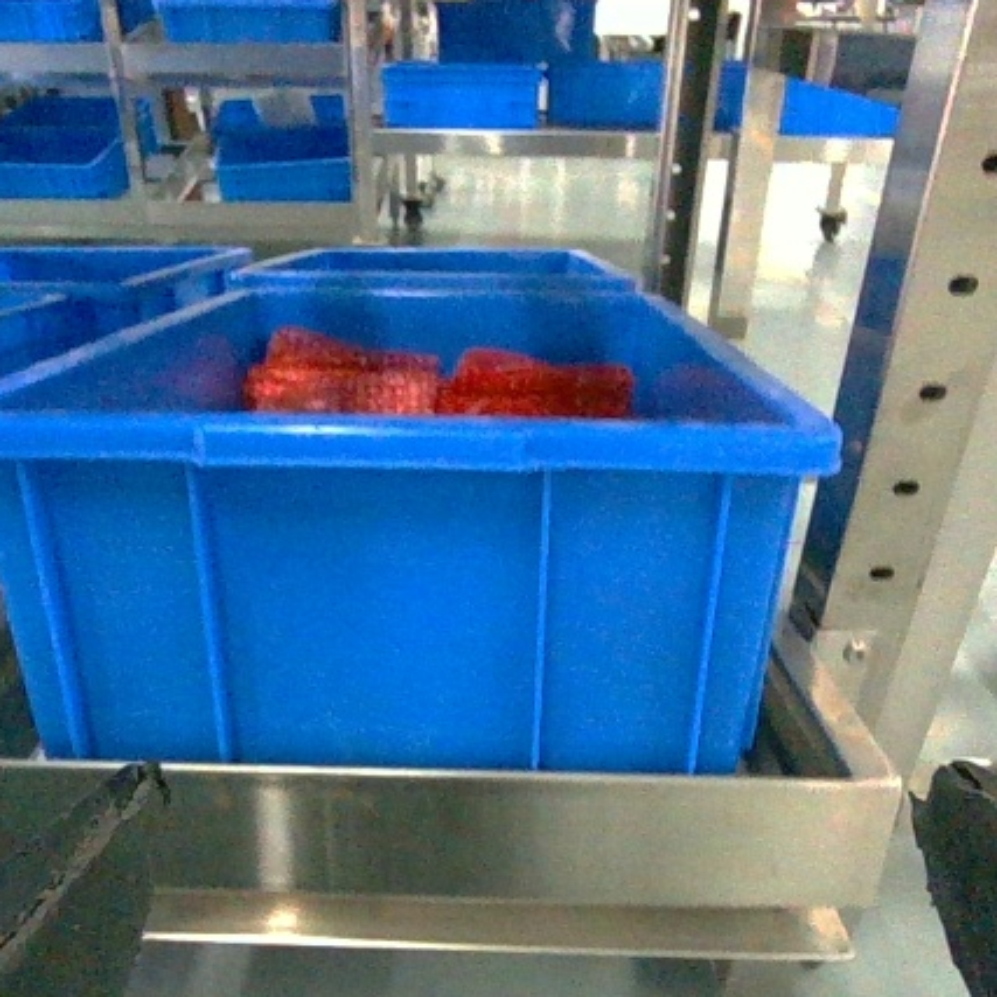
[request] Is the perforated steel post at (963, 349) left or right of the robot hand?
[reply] right
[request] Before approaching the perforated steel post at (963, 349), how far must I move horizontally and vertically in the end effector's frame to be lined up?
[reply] 0.214 meters right, 0.051 meters down
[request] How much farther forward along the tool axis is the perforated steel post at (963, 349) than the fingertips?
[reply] 0.342 meters
